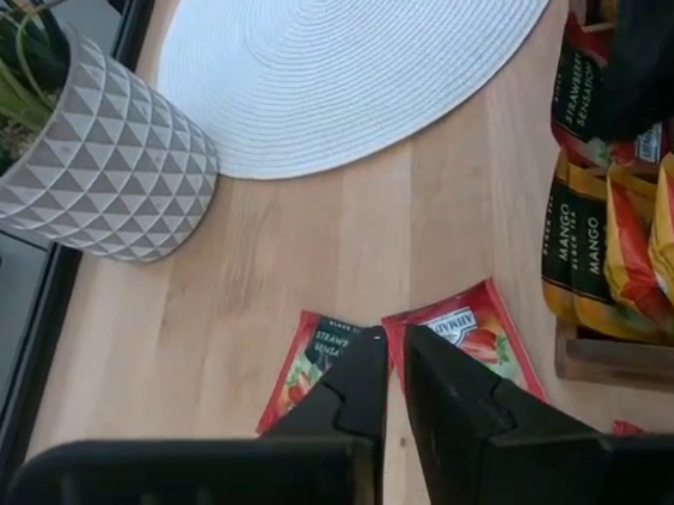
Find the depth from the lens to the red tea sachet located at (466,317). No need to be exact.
About 0.24 m
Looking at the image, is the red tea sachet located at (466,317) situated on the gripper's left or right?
Right
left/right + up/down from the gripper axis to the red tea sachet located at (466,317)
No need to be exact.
0.05 m to the right, 0.05 m down
